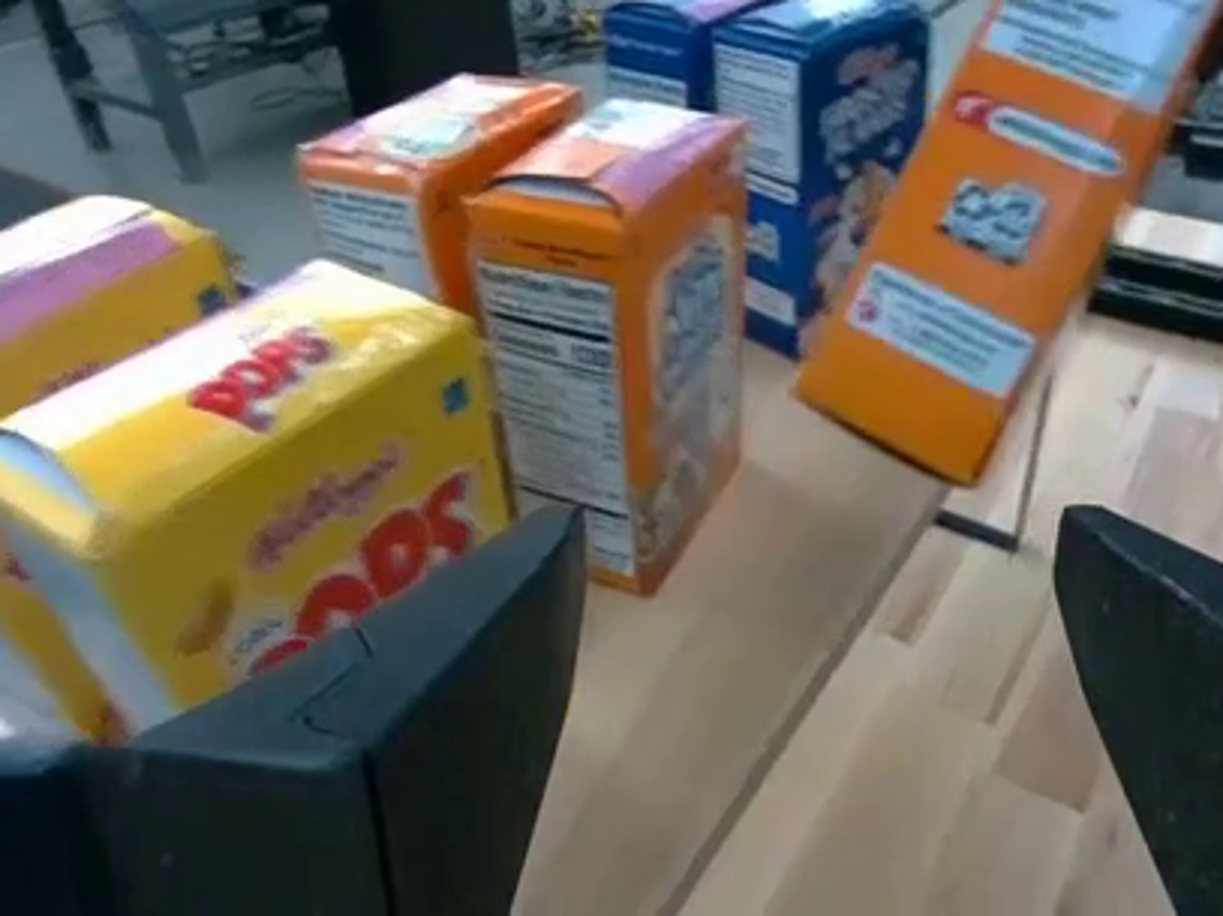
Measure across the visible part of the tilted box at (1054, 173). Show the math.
True size ≈ 4.1 cm
Edge pixels: (933, 110), (1122, 209)
Size in pixels = √((1122 − 933)² + (209 − 110)²) = 213 px
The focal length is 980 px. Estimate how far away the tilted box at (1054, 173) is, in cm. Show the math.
Distance from the camera = focal length × true size ÷ size in pixels = 980 × 4.1 ÷ 213 = 18.9 cm
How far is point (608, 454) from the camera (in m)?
0.251
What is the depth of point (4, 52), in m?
4.069
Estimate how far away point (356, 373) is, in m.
0.165
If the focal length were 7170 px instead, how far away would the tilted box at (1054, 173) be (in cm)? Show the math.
Distance from the camera = focal length × true size ÷ size in pixels = 7170 × 4.1 ÷ 213 = 138.0 cm
